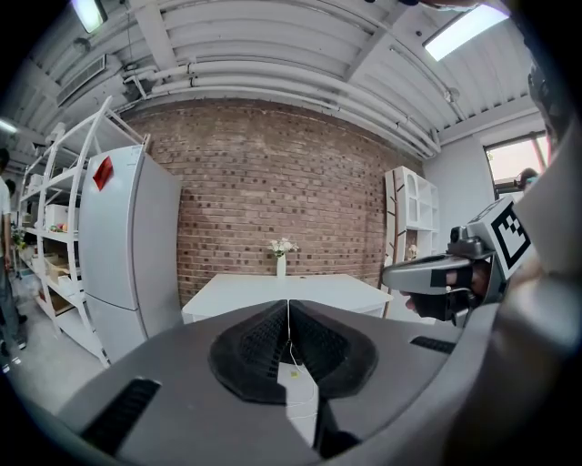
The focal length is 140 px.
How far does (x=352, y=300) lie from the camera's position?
739 mm

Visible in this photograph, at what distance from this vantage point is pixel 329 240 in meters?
1.30

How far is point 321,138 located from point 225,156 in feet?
3.26

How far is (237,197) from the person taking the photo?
3.621 feet

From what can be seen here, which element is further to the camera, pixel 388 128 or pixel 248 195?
pixel 388 128

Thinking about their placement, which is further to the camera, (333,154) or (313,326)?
(333,154)

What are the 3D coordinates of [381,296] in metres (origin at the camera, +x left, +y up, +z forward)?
(-0.621, -0.417, 0.779)

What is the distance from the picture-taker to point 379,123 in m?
1.28

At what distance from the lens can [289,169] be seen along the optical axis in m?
1.20

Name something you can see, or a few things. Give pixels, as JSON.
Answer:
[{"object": "ceiling panel", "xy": [464, 28]}]

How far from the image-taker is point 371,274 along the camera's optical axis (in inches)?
56.91

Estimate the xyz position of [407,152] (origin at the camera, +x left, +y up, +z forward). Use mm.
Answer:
(-1983, 1372, 1670)

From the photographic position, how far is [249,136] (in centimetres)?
110.8

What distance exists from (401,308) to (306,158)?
188.0 centimetres

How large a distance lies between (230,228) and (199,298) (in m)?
0.61

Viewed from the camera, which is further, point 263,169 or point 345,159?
point 345,159

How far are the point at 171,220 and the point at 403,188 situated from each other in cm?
214.9

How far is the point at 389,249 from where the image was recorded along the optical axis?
54.06 inches
